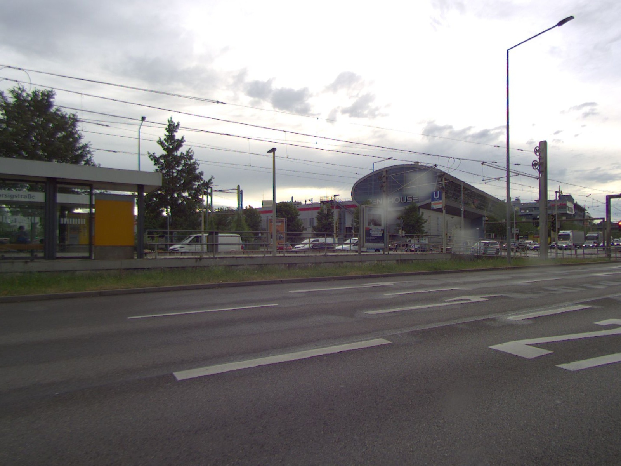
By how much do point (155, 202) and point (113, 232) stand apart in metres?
23.6

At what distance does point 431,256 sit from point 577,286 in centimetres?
842

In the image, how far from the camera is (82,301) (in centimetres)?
830

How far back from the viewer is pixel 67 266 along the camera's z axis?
437 inches

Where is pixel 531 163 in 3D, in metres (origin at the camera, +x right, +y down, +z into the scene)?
(13.92, -4.17, 23.92)

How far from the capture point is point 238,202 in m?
48.6

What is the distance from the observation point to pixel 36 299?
840cm

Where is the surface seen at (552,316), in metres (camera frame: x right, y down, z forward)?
(4.49, 1.49, 7.03)

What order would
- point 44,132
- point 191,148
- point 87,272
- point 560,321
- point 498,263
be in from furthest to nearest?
1. point 191,148
2. point 44,132
3. point 498,263
4. point 87,272
5. point 560,321

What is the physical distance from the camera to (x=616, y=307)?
7922 mm

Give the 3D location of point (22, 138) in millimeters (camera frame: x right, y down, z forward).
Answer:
(-20502, -6476, 27413)

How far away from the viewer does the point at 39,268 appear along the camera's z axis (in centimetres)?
994

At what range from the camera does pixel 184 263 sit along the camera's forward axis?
12.8 m

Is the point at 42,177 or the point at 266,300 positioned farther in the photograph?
the point at 42,177

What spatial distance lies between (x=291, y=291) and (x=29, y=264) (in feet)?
24.3

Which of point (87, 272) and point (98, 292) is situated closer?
point (98, 292)

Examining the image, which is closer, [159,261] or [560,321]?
[560,321]

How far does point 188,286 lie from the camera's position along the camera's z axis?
33.8 ft

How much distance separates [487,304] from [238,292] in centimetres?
568

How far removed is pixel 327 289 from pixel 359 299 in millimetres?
1609

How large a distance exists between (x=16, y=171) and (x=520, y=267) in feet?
62.2

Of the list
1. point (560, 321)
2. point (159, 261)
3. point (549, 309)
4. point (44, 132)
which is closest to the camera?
point (560, 321)

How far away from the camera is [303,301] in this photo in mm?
8371
